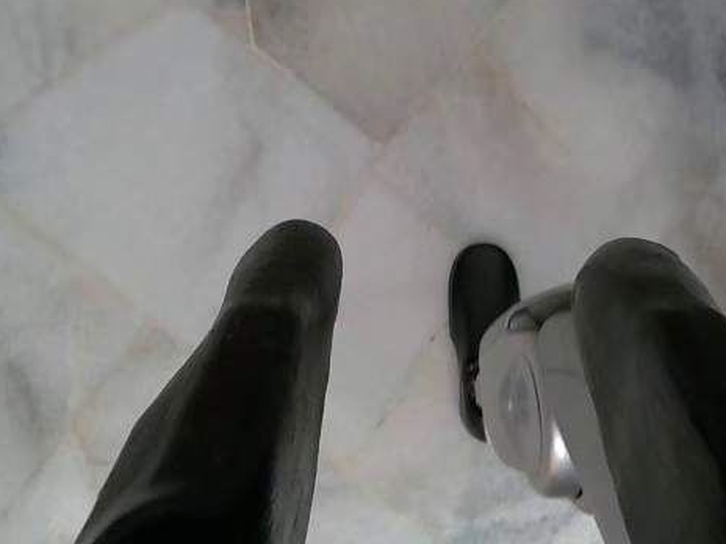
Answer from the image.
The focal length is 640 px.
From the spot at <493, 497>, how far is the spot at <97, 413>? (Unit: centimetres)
41.9
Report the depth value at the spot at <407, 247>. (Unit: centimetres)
64.2
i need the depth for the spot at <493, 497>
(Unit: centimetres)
64.6
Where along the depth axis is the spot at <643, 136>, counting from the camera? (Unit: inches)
24.2
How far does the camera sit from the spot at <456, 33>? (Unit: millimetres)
624
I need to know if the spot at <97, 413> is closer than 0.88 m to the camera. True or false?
True
